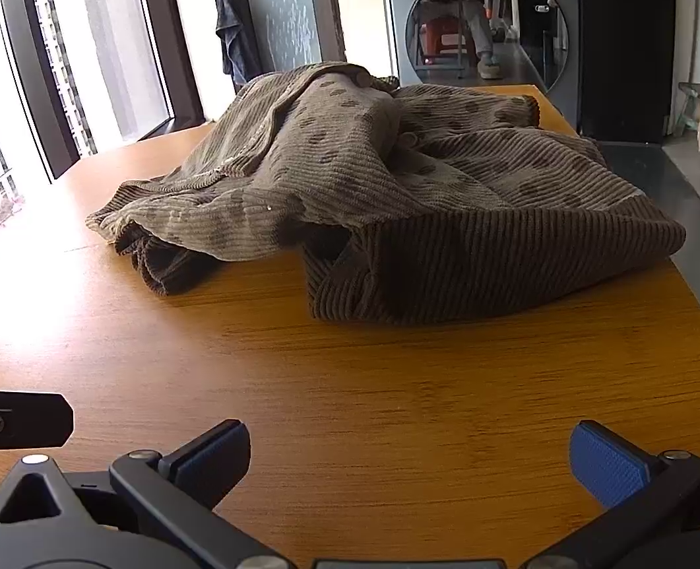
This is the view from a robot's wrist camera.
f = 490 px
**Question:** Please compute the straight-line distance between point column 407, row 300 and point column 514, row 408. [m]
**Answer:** 0.064 metres

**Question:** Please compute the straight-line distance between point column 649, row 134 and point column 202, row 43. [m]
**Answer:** 1.632 metres

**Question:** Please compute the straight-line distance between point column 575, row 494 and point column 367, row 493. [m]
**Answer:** 0.070 metres

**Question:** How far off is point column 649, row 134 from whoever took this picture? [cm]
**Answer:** 144.2 centimetres

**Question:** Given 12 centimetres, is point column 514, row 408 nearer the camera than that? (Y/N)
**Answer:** N

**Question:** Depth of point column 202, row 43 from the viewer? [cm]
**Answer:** 159.0 centimetres

